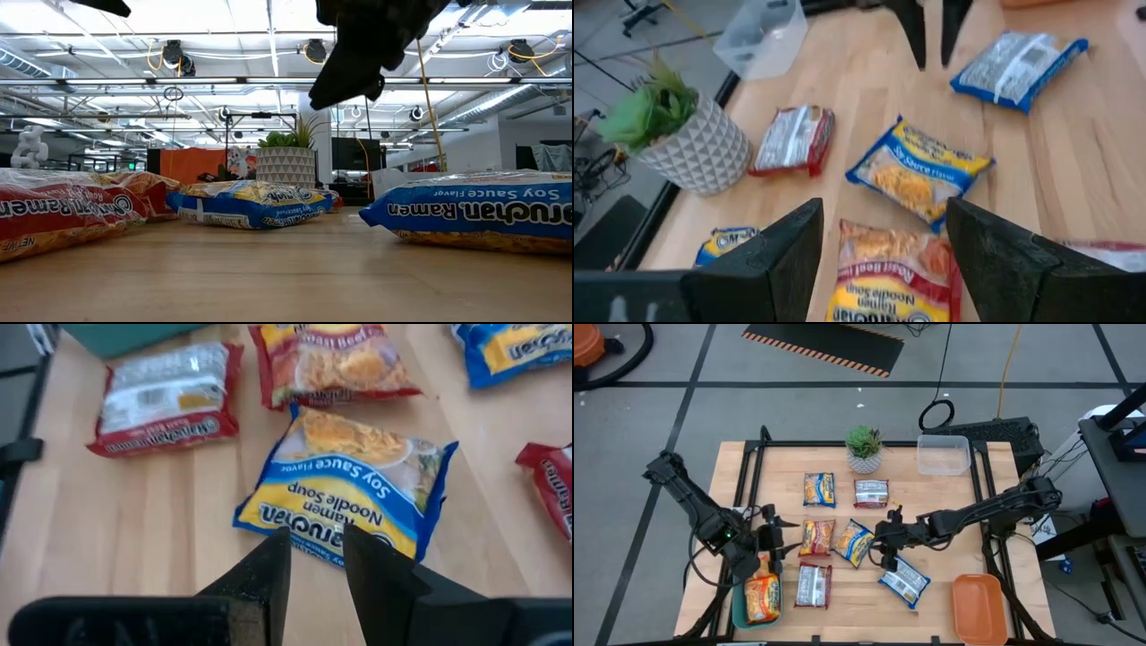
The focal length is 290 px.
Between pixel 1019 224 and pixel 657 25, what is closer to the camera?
pixel 1019 224

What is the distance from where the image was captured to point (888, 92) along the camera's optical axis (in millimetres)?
474

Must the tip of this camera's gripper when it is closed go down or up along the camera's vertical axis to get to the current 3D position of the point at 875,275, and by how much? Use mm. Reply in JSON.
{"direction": "down", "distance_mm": 85}

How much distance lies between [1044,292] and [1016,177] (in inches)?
12.04

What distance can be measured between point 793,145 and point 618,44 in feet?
15.612

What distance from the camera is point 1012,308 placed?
69mm

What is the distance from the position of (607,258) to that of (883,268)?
2115mm

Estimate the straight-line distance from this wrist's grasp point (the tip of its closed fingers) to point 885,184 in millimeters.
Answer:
226

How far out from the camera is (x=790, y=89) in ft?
1.843

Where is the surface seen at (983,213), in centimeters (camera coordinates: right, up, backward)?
(3.7, -1.6, -8.9)

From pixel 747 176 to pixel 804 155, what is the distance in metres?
0.127

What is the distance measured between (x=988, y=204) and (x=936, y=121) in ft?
0.467

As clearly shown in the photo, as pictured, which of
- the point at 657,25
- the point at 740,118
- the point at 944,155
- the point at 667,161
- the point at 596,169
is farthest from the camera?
the point at 657,25

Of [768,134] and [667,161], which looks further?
[768,134]

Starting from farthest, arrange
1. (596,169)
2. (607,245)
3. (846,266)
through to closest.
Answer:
(596,169), (607,245), (846,266)

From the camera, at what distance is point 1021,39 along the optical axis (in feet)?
1.308

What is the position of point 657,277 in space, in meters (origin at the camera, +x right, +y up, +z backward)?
(-0.025, -0.014, -0.036)

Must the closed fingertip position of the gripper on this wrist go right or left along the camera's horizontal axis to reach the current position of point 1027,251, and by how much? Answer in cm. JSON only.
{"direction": "right", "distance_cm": 2.7}

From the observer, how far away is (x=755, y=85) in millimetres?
609

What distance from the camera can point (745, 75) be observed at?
24.10 inches

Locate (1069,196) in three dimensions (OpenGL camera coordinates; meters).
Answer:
(0.218, -0.034, -0.302)

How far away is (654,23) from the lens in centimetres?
378.4

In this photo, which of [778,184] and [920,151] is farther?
[778,184]

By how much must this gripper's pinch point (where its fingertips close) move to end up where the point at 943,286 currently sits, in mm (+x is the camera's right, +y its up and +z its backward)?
(63, -92, -150)

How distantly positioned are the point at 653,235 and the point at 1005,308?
53.5 cm

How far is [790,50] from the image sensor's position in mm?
601

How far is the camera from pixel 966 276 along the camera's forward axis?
0.092m
